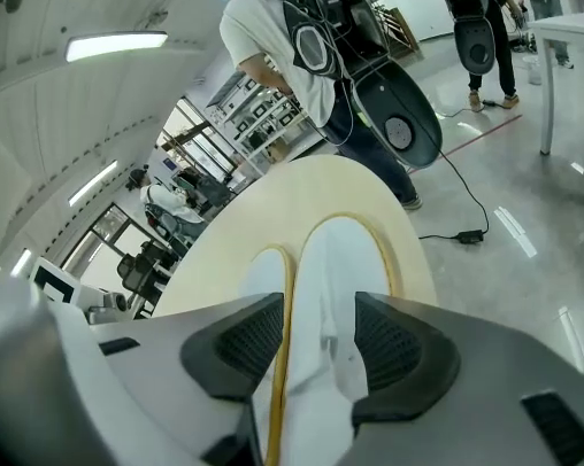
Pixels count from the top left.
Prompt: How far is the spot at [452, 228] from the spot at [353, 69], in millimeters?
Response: About 906 millimeters.

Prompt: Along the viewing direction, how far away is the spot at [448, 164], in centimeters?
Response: I'd say 87.7 centimeters.

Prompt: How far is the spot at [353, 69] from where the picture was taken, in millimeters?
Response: The spot at [353, 69] sits about 390 millimeters away.

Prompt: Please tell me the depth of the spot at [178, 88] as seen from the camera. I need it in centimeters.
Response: That's 258.9 centimeters.

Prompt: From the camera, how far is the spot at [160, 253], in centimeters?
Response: Its depth is about 365.1 centimeters.

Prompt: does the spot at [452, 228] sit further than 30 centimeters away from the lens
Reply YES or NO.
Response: YES

